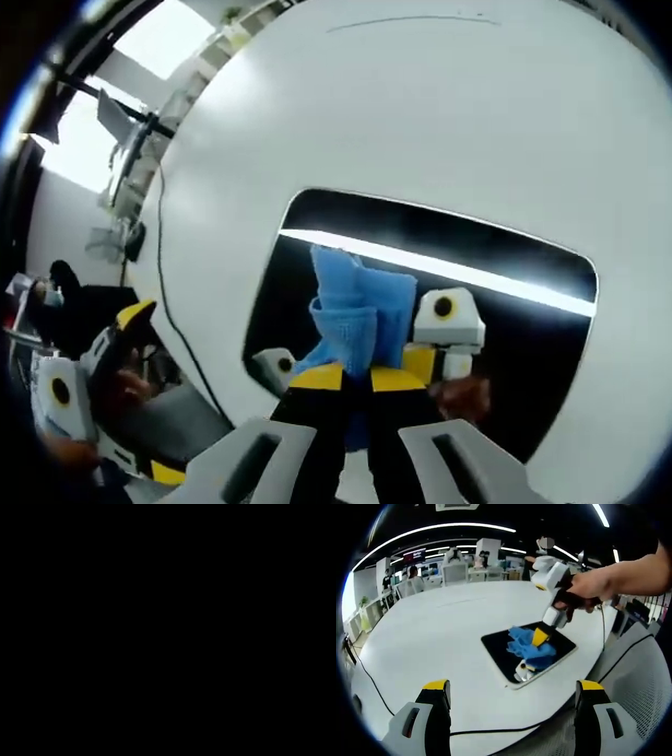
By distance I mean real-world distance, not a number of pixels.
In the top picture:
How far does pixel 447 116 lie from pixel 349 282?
0.154m

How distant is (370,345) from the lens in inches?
3.81

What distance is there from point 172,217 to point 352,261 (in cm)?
35.4

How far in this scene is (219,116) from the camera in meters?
0.333

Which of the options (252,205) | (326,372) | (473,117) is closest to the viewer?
(326,372)

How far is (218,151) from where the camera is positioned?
11.22 inches

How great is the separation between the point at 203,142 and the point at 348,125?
0.973ft

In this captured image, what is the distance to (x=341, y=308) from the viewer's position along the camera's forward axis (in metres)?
0.099

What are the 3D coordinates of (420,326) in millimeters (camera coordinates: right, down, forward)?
(46, 41, 117)

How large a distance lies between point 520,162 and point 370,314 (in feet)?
0.482

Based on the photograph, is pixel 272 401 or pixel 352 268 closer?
pixel 352 268

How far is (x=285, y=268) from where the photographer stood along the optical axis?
17.3cm

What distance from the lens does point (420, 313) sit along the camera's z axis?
11.9 cm

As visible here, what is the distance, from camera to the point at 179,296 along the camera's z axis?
9.83 inches

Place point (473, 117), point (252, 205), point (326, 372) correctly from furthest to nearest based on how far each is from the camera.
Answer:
point (252, 205) > point (473, 117) > point (326, 372)

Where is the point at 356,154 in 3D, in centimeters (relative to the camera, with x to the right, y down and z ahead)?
(1.6, -7.8, 17.3)

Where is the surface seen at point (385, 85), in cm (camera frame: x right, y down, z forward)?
(4.6, -16.5, 18.1)

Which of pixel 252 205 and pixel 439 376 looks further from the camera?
pixel 252 205

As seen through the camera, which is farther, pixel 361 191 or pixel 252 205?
pixel 252 205

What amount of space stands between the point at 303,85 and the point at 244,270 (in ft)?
0.775

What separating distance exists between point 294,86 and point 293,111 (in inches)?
2.37

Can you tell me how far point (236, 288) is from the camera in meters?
0.197

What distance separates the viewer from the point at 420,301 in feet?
0.405
